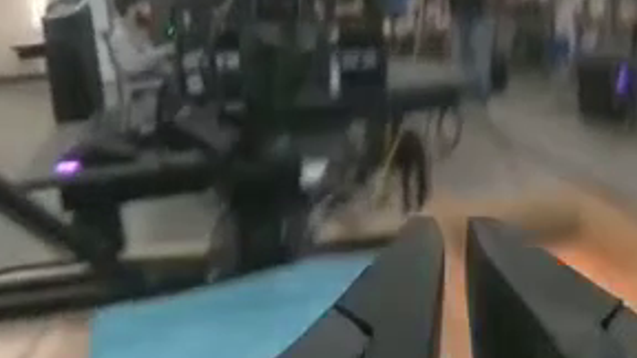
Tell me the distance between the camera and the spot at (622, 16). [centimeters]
about 423 cm
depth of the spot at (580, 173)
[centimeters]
about 362 cm
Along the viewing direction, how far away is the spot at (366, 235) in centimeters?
about 86 cm
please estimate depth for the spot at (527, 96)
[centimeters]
about 454 cm
